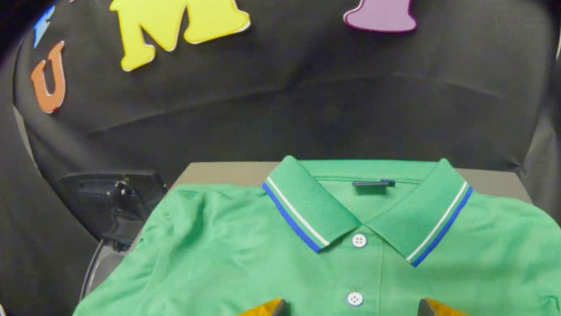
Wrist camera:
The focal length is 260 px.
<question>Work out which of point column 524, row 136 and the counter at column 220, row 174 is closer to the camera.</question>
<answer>The counter at column 220, row 174</answer>
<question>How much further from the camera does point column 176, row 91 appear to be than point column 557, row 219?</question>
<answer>About 13 in</answer>
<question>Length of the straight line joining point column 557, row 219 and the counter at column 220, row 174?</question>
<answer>About 23 in</answer>
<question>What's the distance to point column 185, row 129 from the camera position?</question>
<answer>About 27 in</answer>
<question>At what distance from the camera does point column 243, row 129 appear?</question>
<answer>About 26 in</answer>
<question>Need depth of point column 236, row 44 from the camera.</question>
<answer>About 20 in</answer>
